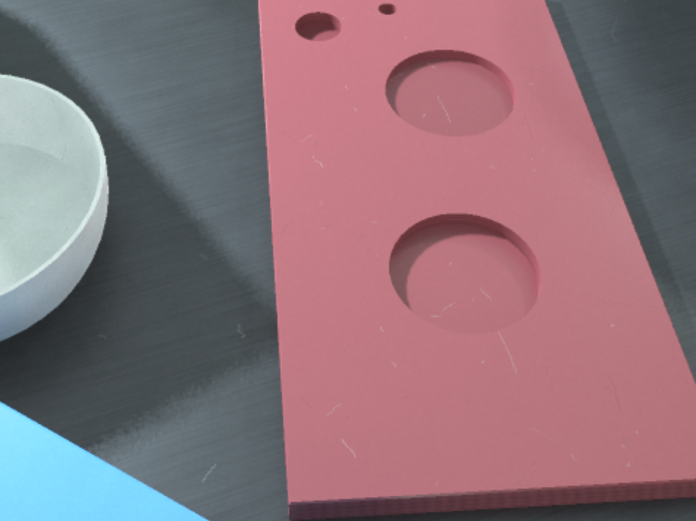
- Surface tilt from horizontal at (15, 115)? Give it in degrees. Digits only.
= 75
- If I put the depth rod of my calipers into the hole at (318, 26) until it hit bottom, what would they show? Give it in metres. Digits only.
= 0.006
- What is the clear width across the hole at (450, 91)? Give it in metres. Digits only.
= 0.047
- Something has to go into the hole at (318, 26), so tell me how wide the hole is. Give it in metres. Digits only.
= 0.018
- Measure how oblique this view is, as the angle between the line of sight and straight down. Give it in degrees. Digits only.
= 38
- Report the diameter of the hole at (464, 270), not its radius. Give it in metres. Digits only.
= 0.046
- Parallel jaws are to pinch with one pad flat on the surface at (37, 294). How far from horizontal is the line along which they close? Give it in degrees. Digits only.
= 7
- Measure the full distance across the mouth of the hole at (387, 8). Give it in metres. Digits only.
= 0.007
